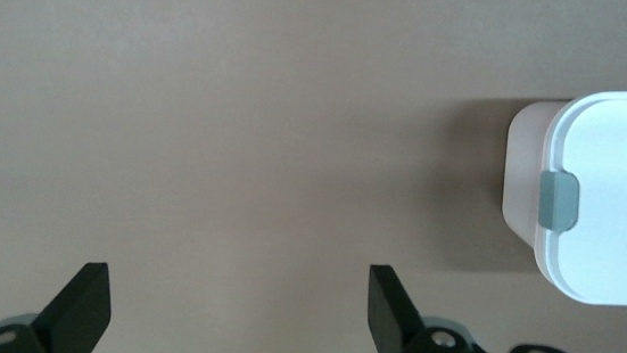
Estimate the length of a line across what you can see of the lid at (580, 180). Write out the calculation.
Physical span ≈ 23.3 cm
Endpoints: (580, 99), (580, 301)
Span in pixels = 301 - 99 = 202 px
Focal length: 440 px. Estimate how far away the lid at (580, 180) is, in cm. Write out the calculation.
Distance = focal length × physical span / span in pixels = 440 × 23.3 / 202 = 50.8 cm
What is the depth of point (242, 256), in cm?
67.0
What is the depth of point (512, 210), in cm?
60.1
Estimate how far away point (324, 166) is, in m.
0.65
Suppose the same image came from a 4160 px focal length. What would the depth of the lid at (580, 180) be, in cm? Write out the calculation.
Distance = focal length × physical span / span in pixels = 4160 × 23.3 / 202 = 479.8 cm
